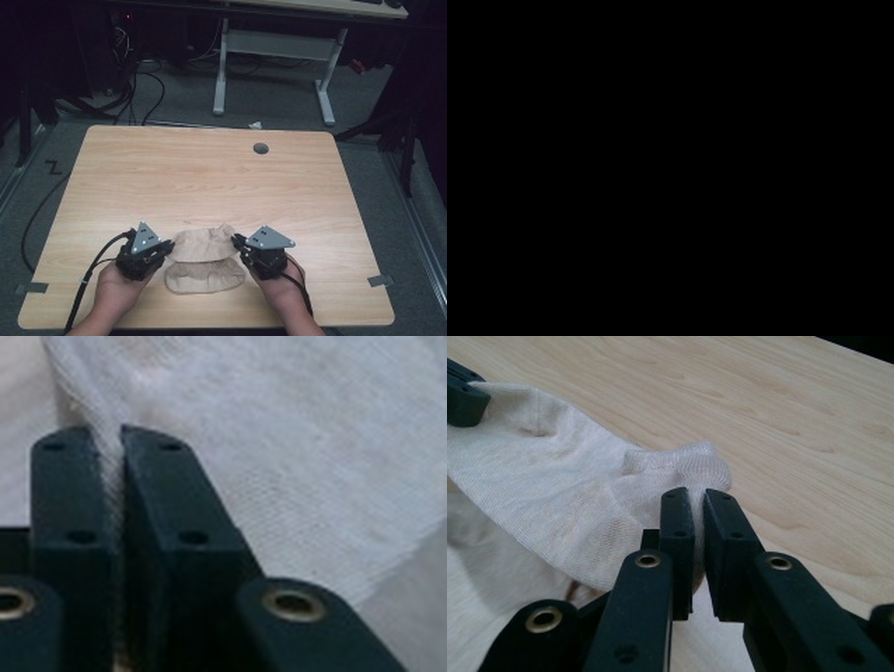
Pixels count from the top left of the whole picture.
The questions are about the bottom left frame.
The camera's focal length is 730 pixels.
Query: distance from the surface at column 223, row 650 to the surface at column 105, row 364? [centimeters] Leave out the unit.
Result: 6.7
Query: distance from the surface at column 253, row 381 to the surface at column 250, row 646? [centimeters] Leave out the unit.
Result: 7.1
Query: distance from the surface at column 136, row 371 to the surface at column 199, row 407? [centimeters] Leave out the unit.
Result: 1.4
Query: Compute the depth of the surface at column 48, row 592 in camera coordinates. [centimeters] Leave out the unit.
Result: 7.3
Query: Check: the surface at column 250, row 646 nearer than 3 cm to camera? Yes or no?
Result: No
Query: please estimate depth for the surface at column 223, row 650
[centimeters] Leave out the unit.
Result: 7.9
